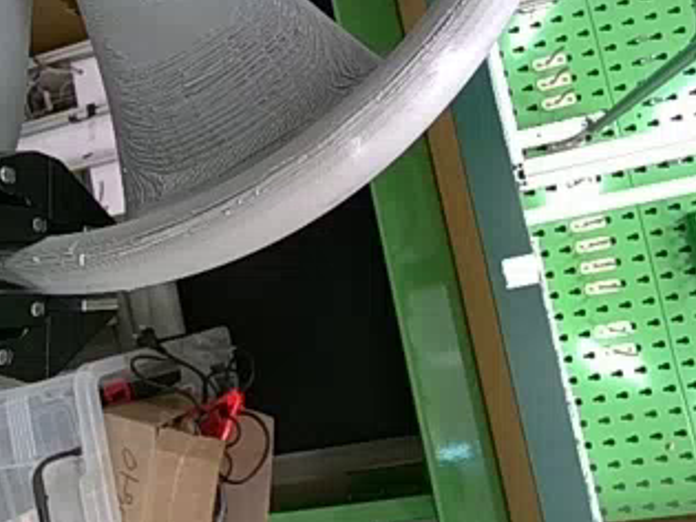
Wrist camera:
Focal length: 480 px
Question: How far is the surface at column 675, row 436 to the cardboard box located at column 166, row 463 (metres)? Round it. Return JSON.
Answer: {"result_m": 1.10}

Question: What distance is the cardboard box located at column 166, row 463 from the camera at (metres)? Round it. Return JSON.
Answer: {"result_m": 0.65}

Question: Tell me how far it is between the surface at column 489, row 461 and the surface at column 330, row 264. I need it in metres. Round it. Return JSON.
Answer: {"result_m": 0.86}

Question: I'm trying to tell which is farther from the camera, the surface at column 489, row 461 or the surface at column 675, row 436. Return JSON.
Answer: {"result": "surface at column 675, row 436"}

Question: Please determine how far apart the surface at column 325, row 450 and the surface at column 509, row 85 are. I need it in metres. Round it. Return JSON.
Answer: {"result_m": 1.03}

